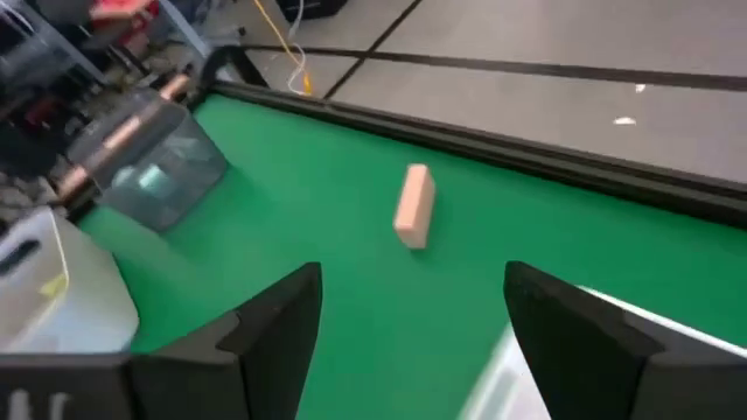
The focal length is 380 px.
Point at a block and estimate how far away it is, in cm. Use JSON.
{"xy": [418, 188], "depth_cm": 29.5}
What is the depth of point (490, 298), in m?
0.249
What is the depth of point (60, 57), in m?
2.847
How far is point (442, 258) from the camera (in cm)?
28.2
